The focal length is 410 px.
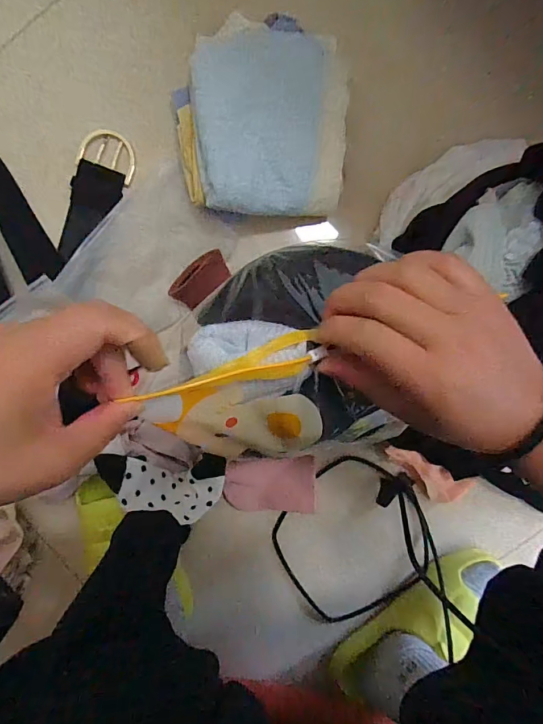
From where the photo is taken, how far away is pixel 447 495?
0.492 meters

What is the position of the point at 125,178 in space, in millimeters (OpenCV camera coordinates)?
(-157, -195, 451)

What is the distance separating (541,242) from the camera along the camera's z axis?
33.9 centimetres

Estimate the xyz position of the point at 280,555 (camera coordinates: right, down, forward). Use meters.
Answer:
(0.010, 0.240, 0.499)

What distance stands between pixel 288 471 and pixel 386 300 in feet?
1.055

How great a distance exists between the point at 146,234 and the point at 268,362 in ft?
0.973

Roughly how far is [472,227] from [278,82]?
229mm

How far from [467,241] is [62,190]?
0.399 metres

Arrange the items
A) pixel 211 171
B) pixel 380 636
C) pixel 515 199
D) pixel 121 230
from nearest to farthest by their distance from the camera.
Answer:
pixel 515 199 → pixel 211 171 → pixel 121 230 → pixel 380 636

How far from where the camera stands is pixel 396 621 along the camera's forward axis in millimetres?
490

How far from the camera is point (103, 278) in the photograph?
17.14 inches

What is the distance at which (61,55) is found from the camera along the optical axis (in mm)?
428

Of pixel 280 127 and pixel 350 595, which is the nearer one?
pixel 280 127

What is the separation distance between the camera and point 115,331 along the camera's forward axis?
167 mm

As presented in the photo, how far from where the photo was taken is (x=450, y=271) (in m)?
0.210

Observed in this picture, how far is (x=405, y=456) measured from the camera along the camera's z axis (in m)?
0.501

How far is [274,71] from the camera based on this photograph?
41.1 centimetres

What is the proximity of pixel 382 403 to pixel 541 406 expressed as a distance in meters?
0.072

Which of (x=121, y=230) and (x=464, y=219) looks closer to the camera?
(x=464, y=219)

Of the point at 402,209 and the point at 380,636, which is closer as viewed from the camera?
the point at 402,209

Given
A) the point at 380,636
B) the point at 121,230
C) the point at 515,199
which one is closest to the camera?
the point at 515,199

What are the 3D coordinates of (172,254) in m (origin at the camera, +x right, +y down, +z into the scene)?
(-0.109, -0.117, 0.459)

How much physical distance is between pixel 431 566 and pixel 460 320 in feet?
1.320
